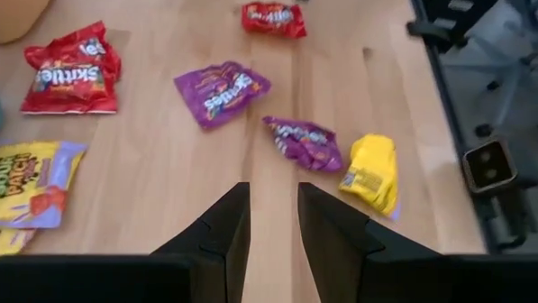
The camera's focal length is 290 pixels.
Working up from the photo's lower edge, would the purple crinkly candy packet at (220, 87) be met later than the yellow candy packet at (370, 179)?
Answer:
yes
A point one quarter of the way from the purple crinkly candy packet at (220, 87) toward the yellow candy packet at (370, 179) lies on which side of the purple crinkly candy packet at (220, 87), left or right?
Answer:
right
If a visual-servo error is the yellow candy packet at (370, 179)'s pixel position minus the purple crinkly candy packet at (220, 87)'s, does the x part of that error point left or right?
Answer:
right
